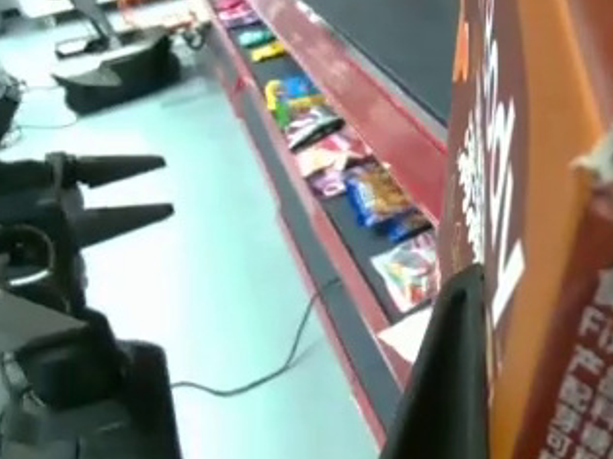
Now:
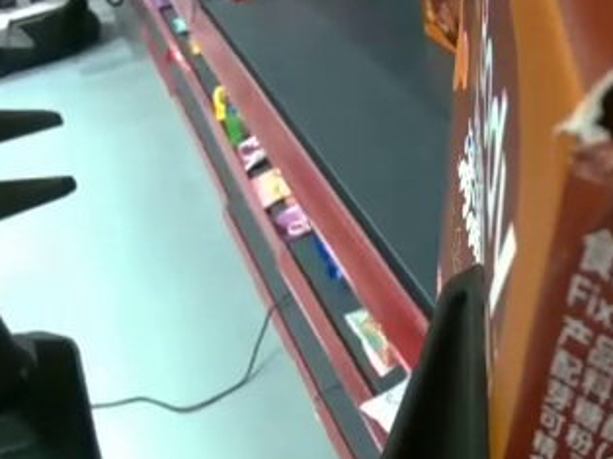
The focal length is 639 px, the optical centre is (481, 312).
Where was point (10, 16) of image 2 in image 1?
[102, 57]
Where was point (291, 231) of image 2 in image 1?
[327, 192]
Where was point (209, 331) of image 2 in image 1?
[256, 323]
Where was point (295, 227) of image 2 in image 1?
[331, 189]
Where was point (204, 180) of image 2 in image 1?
[262, 191]
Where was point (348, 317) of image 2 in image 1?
[375, 262]
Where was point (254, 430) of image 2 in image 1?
[291, 413]
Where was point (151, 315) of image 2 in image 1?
[202, 309]
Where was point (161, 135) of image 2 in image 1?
[226, 155]
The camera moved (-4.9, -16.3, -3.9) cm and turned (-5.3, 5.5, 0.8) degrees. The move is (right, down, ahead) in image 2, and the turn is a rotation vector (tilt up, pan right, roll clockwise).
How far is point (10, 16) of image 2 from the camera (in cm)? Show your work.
Match in image 1: (102, 57)
Lens distortion: too large to triangulate
Estimated depth ≈ 281.1 cm
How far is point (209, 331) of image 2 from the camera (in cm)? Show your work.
Match in image 1: (256, 323)
Lens distortion: small
With the camera's turn undone = (256, 323) rotated by (5.3, -5.5, -0.8) degrees = (183, 267)
Parallax in y = 267 − 331 = -64 px
Pixels from centre = 267 − 312 = -45 px
Depth = (focal length × move down − pixels from centre × move ahead) ÷ parallax = (639 × (-16.3) − (-45) × (-3.9)) ÷ (-64) = (-10415.7 − 175.5) ÷ (-64) = -10591.2 ÷ (-64) = 165.5 cm
